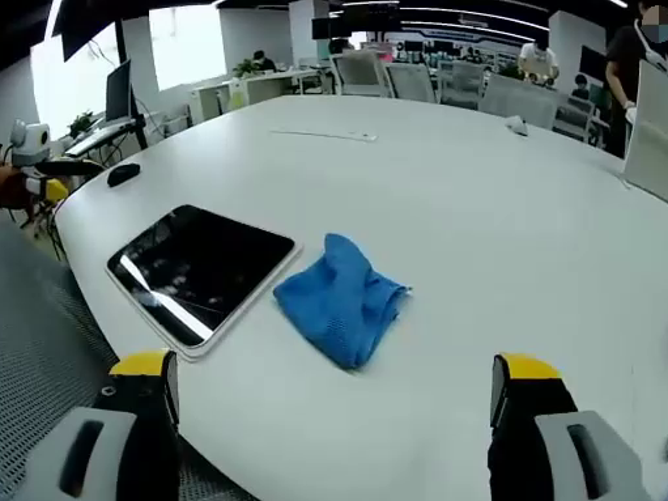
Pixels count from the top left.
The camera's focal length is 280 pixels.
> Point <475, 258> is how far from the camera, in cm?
approx. 26.2 centimeters
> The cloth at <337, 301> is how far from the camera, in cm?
approx. 21.0 centimeters
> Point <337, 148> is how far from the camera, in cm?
approx. 51.9 centimeters
